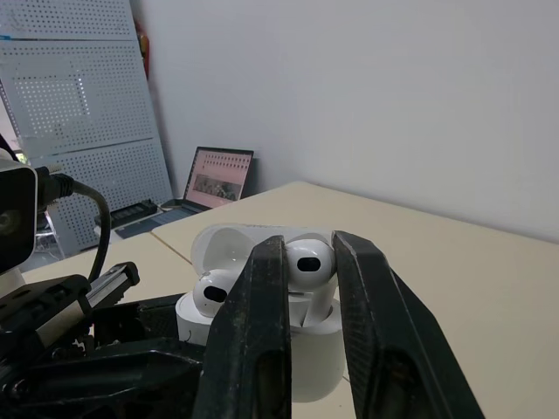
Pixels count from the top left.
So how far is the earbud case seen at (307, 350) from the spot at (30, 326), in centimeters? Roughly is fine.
approx 9cm
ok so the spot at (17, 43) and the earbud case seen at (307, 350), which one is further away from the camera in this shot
It would be the spot at (17, 43).
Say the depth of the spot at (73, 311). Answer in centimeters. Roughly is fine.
The spot at (73, 311) sits about 13cm away.
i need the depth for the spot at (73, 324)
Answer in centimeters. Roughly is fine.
Maybe 13cm.
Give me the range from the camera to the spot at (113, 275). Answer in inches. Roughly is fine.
Close to 6in.
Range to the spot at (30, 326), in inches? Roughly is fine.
Around 4in.
